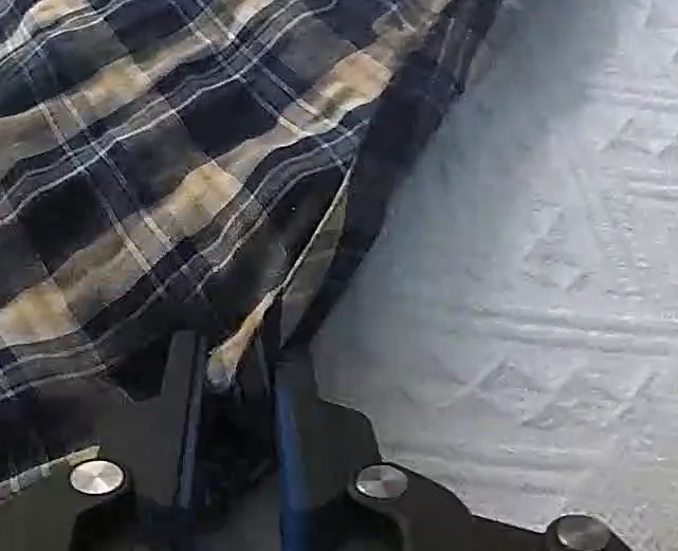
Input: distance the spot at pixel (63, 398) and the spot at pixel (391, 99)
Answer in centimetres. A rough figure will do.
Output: 9
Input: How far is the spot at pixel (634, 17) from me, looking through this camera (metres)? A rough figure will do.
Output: 0.20
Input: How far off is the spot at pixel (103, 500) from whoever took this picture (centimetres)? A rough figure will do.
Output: 7
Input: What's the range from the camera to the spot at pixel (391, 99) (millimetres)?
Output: 142
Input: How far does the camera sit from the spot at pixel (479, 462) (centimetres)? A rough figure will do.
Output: 13
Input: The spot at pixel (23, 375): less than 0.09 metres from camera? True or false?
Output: False.
